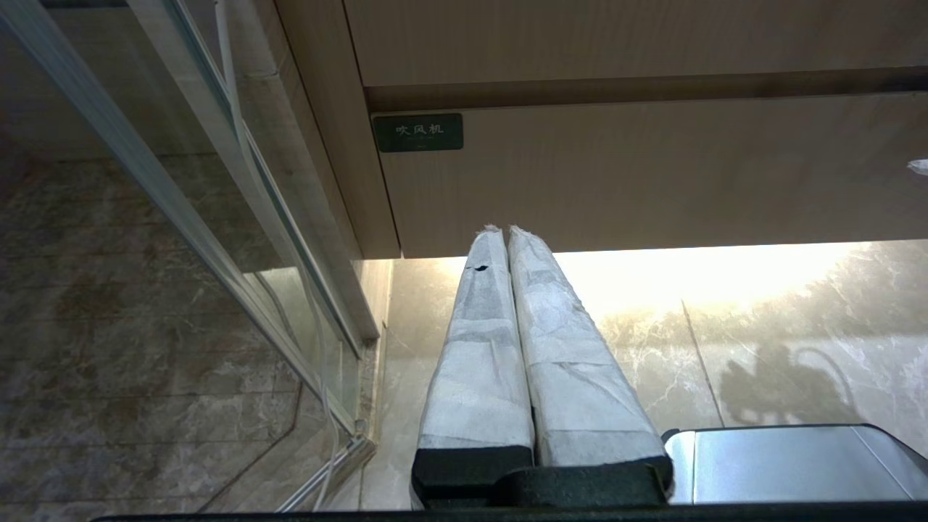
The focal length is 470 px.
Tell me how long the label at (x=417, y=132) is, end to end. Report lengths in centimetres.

I'd put the label at (x=417, y=132) at 10.4 cm.

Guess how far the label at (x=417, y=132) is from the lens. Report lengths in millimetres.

I'd estimate 550 mm.

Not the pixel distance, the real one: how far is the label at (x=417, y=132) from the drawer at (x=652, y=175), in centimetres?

approx 31.1 cm

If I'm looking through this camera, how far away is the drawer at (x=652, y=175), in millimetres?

I'd say 615 mm.

